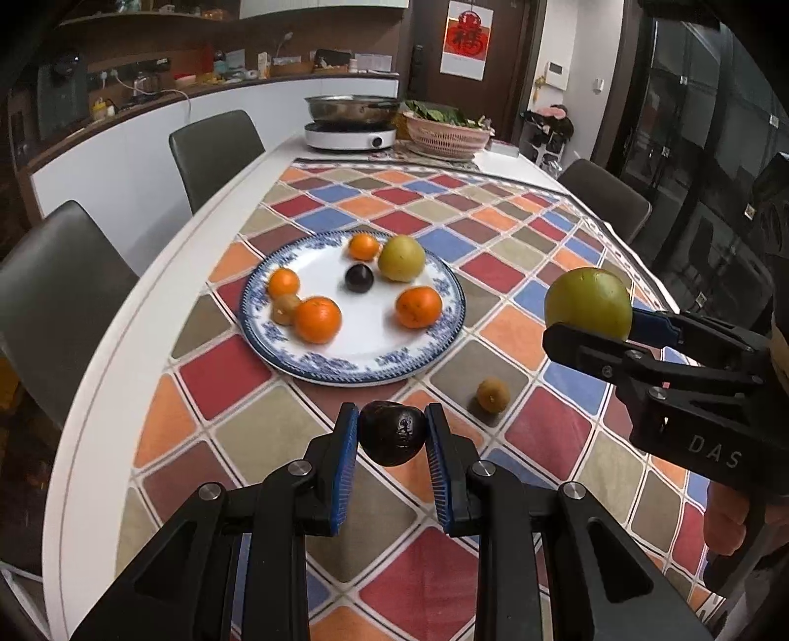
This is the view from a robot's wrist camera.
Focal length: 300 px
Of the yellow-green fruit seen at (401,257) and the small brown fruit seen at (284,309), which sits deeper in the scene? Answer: The yellow-green fruit, I'd say.
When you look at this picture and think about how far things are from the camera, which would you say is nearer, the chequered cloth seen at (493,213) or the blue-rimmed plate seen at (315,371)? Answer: The blue-rimmed plate is nearer the lens.
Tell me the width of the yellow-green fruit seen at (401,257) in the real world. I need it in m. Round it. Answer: It measures about 0.05 m.
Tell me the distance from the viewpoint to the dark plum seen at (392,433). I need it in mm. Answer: Around 102 mm.
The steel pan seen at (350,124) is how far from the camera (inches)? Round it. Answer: 24 in, roughly.
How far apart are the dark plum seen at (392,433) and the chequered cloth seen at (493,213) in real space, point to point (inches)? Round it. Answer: About 19 in, straight-line.
